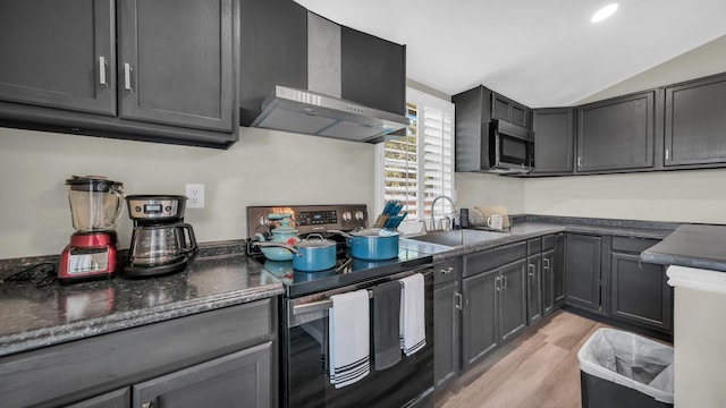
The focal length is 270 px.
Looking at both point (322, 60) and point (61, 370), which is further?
point (322, 60)

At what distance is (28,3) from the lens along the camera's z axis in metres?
0.82

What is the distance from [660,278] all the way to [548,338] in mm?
1032

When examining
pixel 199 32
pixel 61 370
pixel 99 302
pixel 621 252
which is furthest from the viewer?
pixel 621 252

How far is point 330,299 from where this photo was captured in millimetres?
1030

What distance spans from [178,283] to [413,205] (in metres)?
1.72

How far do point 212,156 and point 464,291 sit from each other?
5.43 feet

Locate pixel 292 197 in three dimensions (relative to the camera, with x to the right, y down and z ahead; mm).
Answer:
(-443, -39, 1667)

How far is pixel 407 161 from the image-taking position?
87.3 inches

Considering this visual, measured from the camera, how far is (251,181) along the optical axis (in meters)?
1.53

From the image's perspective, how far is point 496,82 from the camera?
2.56 metres

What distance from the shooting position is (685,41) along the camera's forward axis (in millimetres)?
2395

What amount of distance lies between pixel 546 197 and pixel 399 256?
3.04 meters

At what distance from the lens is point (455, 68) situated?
7.52 ft

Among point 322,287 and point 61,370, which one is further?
point 322,287

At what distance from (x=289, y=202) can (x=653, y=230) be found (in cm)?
344

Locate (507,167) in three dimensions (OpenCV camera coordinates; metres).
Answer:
(1.44, -0.37, 2.65)

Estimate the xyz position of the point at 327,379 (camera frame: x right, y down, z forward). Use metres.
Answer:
(-0.14, 0.70, 1.06)

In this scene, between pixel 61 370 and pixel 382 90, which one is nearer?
pixel 61 370

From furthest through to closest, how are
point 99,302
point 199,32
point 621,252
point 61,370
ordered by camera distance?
point 621,252, point 199,32, point 99,302, point 61,370

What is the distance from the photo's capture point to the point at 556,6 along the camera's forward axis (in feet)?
5.98

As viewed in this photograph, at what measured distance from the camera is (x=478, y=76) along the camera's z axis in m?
2.42

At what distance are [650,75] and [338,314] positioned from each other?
386cm
